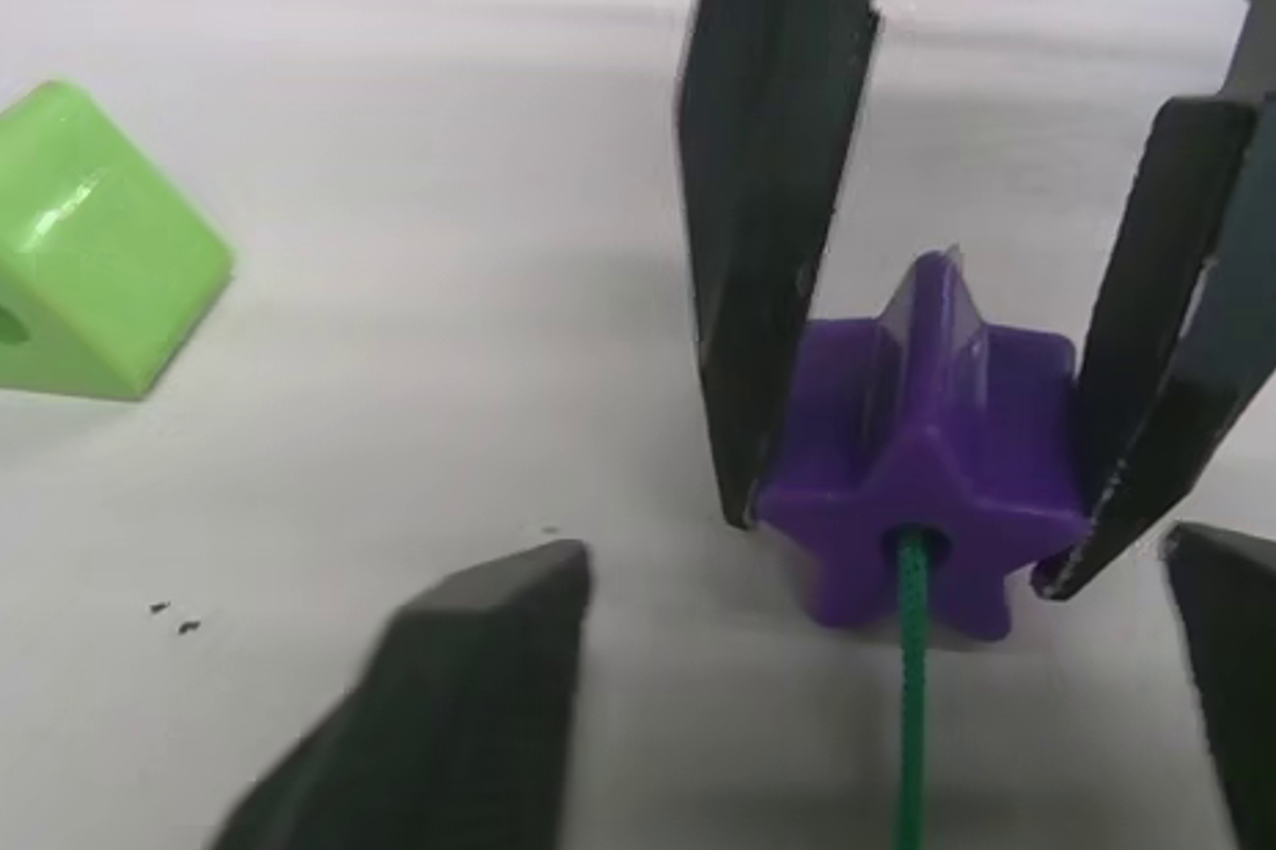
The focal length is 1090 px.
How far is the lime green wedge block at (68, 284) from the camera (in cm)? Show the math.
Physical size ~ 4.0 cm
Edge pixels: (68, 83), (68, 394)
Size in pixels = 394 - 83 = 311 px
Distance from the camera = focal length * physical size / size in pixels = 1090 * 4.0 / 311 = 14.0 cm
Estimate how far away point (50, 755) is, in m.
0.104
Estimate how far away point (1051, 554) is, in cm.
10.3
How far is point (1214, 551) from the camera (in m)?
0.086
